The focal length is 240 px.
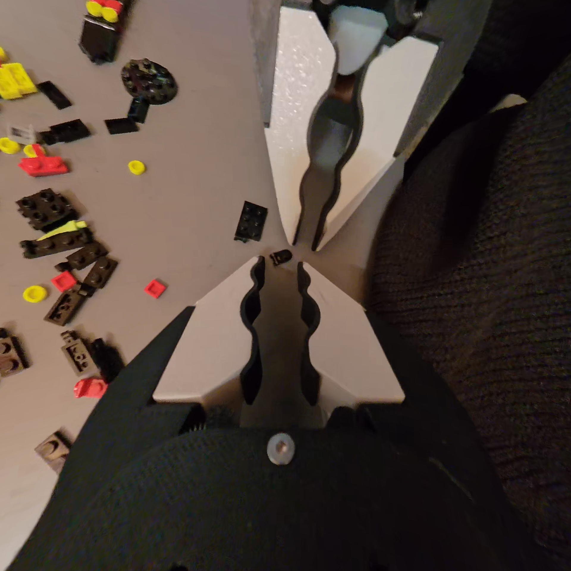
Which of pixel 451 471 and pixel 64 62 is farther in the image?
pixel 64 62

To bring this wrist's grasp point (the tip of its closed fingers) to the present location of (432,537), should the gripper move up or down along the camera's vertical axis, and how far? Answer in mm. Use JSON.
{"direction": "down", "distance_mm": 56}

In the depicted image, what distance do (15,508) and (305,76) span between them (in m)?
0.216

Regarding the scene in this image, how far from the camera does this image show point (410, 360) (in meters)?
0.074

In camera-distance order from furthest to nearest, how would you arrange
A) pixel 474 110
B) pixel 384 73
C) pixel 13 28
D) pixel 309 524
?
pixel 474 110 > pixel 13 28 > pixel 384 73 > pixel 309 524

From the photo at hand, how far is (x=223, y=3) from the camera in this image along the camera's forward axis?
0.195 metres

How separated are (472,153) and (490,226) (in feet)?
0.279

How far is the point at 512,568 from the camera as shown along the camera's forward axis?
37 mm

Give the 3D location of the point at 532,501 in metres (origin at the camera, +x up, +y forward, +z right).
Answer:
(-0.104, 0.115, 0.118)

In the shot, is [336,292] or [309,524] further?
[336,292]

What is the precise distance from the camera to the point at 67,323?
117mm

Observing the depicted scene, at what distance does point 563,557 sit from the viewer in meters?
0.108

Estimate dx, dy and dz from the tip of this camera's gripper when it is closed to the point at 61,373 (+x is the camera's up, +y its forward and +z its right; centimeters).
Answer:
(-5.5, -4.1, -10.5)

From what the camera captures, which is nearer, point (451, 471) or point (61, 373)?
point (451, 471)

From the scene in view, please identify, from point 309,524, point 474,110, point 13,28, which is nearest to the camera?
point 309,524

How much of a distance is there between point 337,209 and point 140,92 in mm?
147

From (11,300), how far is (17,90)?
0.376ft

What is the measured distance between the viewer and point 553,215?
115 mm

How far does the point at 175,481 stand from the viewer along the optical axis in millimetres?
45

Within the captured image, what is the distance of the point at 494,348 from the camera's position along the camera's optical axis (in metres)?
0.118

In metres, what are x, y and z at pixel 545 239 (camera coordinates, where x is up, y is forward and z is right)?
(0.022, 0.114, 0.124)

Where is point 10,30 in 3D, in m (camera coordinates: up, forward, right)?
(0.149, 0.140, -0.160)

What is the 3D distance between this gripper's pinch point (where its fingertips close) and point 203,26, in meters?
0.197

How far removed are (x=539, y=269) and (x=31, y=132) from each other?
0.863 feet

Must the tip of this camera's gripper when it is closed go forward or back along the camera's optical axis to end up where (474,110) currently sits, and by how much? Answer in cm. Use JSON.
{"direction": "forward", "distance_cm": 11.5}

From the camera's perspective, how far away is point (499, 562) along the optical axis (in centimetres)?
3.7

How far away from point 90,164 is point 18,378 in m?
0.115
